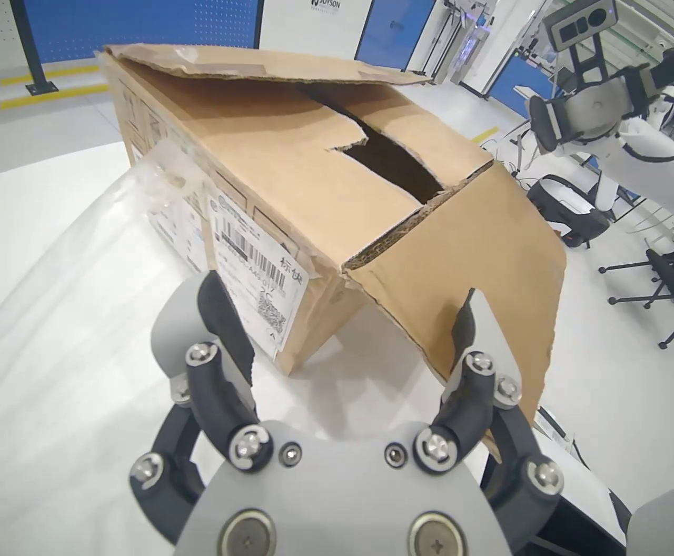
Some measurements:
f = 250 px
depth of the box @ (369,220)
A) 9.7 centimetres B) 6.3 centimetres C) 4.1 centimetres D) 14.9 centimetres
D) 14.9 centimetres
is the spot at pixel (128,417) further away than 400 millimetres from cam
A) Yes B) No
B) No
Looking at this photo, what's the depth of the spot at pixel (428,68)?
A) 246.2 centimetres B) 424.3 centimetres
B) 424.3 centimetres
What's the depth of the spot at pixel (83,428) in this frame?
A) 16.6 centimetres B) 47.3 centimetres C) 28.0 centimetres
A) 16.6 centimetres
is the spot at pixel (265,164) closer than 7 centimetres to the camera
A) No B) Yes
A) No
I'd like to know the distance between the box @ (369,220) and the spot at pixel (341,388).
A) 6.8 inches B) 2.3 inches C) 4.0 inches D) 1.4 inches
A) 6.8 inches
